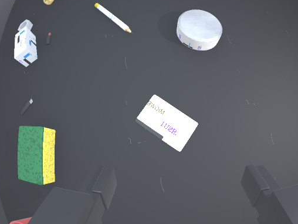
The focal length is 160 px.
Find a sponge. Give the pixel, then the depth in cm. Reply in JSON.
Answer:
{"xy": [36, 155], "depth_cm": 21.4}

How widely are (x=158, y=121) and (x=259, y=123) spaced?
0.597ft

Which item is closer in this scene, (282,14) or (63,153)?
(63,153)

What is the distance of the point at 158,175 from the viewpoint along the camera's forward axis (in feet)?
0.777

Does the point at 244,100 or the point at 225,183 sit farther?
the point at 244,100

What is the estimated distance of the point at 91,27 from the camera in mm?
310

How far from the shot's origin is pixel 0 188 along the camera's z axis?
0.241 metres

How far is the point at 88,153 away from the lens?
0.822 ft

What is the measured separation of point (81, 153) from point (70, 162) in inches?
1.08

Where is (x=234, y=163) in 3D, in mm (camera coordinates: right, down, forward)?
(138, 85, 232)

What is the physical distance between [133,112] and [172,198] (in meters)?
0.148

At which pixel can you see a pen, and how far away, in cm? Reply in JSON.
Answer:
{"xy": [113, 17], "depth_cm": 29.9}

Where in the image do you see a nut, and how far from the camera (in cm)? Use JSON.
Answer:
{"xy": [24, 23], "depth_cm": 32.3}

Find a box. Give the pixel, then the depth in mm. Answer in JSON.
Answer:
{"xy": [25, 47], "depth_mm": 260}

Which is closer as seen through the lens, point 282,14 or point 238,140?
point 238,140

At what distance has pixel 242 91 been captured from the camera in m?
0.259

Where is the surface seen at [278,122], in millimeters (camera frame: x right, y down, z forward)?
(244, 20, 241)

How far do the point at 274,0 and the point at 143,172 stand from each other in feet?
1.993

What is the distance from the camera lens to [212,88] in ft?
0.862

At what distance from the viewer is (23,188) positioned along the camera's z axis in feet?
0.788

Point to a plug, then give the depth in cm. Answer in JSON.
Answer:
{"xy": [48, 39], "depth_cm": 30.4}

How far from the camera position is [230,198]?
219 millimetres

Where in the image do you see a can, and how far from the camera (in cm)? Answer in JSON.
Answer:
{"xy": [199, 29], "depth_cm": 25.3}
